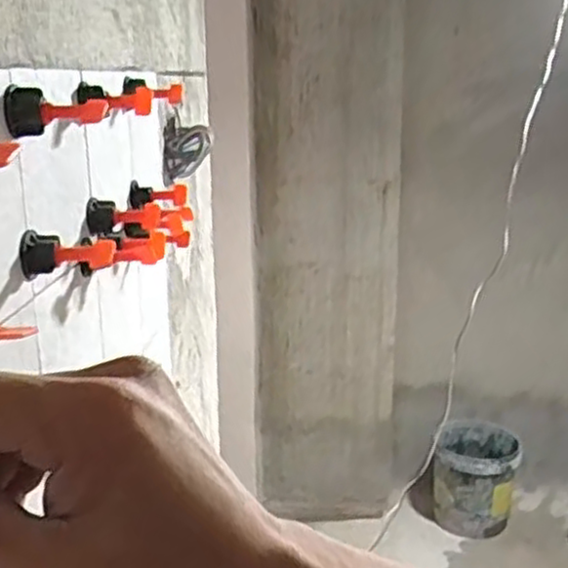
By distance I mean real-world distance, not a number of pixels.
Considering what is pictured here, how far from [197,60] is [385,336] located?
1709mm

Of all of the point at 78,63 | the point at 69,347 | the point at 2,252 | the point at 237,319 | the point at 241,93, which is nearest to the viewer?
the point at 2,252

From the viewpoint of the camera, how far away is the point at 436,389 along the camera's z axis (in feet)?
8.988

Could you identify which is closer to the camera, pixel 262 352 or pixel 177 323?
pixel 177 323

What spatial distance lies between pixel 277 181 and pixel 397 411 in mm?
971

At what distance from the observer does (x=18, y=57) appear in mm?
543

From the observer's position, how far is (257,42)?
8.491 ft

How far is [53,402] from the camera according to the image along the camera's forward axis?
204 mm

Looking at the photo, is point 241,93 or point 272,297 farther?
point 272,297

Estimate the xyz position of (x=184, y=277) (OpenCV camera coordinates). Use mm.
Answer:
(-165, -10, 1265)

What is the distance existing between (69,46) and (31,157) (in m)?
0.199

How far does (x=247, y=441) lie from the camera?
8.949ft

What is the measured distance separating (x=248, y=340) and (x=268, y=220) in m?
0.440

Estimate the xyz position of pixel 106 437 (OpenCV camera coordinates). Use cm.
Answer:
(-4.8, 4.2, 20.5)

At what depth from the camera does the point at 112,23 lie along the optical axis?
802 millimetres

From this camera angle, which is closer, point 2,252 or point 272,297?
point 2,252

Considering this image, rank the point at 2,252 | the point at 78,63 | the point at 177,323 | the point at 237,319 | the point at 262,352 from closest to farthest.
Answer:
the point at 2,252 < the point at 78,63 < the point at 177,323 < the point at 237,319 < the point at 262,352

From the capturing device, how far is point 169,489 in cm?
20.9

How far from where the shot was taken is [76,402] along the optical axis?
205mm

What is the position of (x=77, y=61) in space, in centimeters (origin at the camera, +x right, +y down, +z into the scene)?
(-18.4, -19.8, 67.8)

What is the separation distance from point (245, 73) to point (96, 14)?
1.558 meters

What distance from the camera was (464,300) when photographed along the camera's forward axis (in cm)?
271.4

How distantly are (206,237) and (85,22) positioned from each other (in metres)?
0.777
